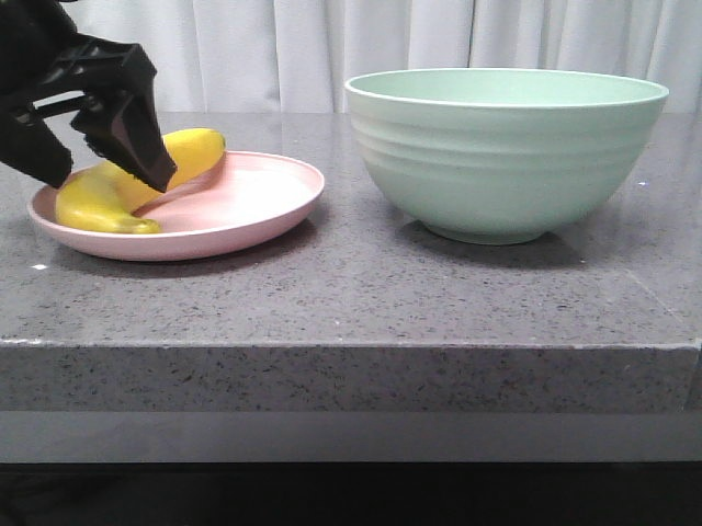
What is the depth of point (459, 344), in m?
0.25
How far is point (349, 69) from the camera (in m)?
0.81
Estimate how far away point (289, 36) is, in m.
0.78
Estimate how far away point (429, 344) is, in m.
0.25
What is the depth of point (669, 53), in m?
0.79
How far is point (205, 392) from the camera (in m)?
0.26
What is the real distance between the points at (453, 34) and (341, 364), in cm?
66.9
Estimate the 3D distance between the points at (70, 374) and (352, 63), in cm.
66.2
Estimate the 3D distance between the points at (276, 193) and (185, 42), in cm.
48.6
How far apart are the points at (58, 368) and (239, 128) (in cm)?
64.5
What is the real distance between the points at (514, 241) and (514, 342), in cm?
11.6
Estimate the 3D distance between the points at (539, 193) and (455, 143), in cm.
5.4
